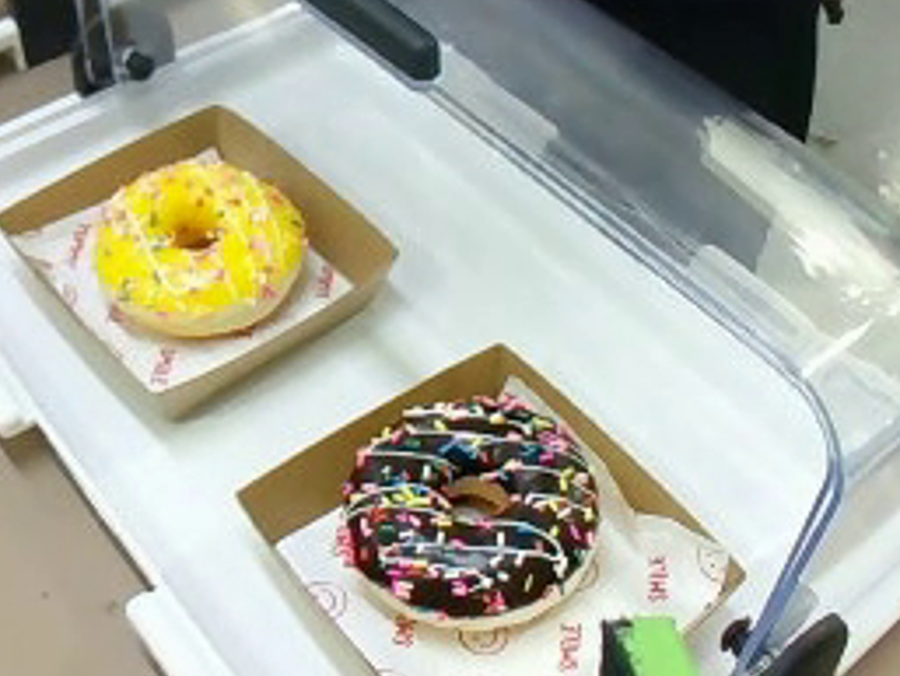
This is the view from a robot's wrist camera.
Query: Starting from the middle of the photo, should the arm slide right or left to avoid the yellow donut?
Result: right
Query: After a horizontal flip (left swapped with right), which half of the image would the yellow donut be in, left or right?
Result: right
